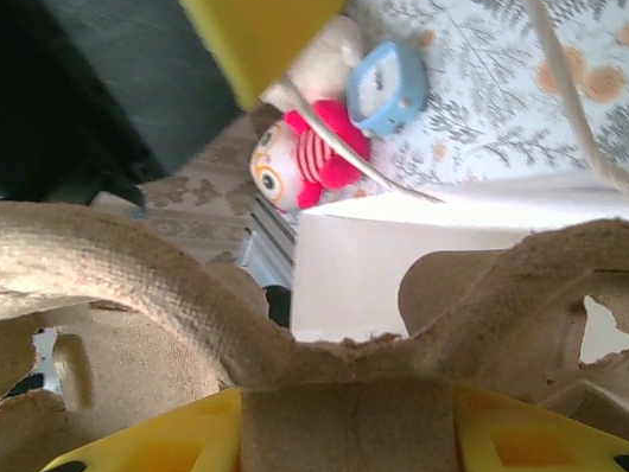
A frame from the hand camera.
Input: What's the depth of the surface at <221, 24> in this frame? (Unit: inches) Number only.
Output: 4.0
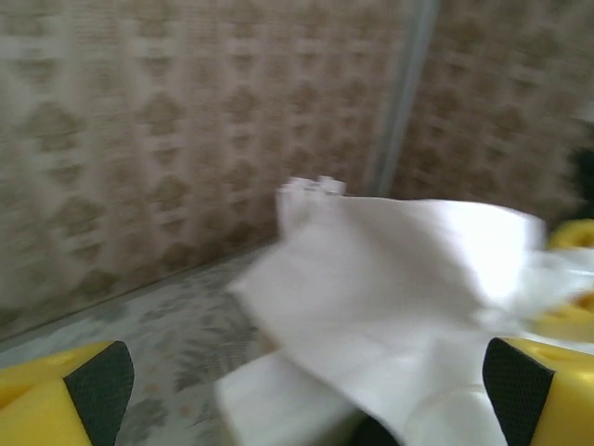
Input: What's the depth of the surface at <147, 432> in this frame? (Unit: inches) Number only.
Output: 17.4
